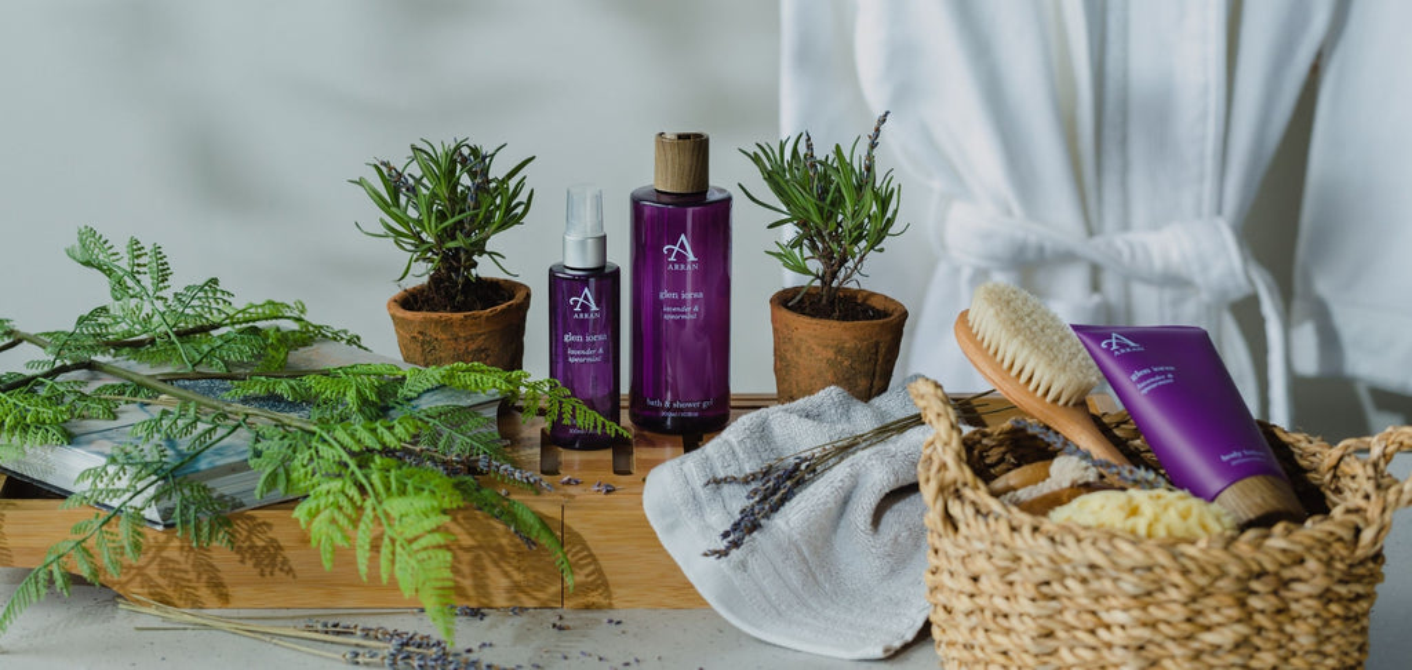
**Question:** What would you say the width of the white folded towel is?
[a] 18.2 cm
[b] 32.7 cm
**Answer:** [a]

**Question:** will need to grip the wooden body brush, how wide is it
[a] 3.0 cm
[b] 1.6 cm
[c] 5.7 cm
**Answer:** [c]

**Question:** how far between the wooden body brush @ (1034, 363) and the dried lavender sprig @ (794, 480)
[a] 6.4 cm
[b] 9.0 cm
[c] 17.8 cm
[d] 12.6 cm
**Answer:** [c]

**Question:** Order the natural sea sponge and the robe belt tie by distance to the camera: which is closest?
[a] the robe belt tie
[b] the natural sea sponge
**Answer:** [b]

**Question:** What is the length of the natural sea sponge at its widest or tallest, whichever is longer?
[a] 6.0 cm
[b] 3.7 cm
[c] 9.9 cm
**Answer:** [c]

